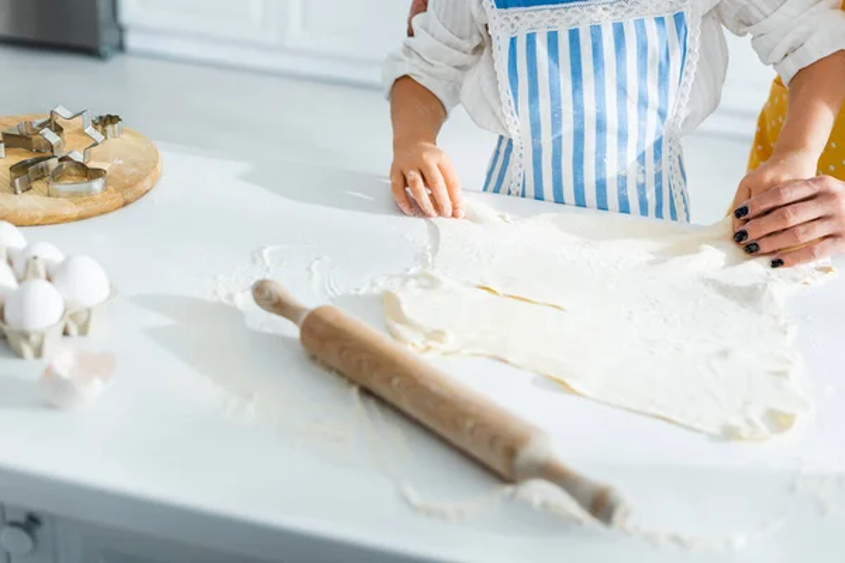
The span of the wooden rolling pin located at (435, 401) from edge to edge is 4 cm.
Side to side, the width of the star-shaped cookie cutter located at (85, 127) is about 6 cm.
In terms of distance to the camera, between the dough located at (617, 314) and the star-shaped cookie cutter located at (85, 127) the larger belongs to the star-shaped cookie cutter.
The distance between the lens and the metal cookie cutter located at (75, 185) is 153 cm.
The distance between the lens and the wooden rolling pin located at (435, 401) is 120 cm.
